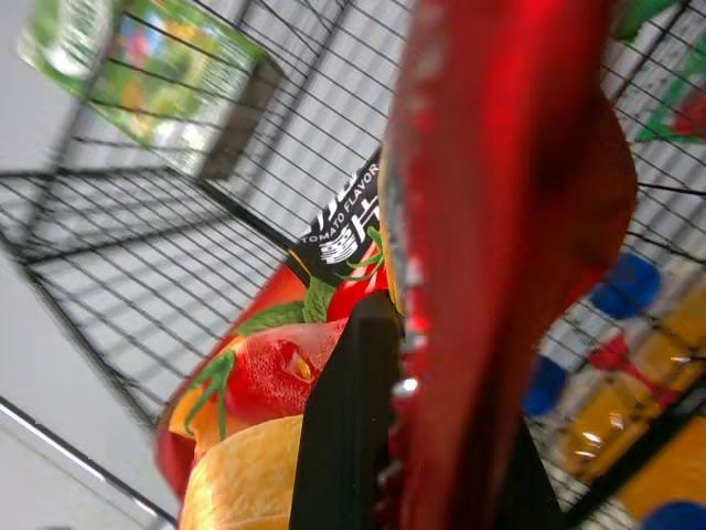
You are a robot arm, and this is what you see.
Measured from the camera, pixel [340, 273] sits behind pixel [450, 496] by 64 millimeters.
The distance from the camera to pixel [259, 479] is 87 millimeters.
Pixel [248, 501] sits 85 millimeters from the camera.
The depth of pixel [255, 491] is 86 millimeters.
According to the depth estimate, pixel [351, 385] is 73 millimeters from the camera.
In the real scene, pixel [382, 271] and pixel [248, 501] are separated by 65 millimeters, point to point.
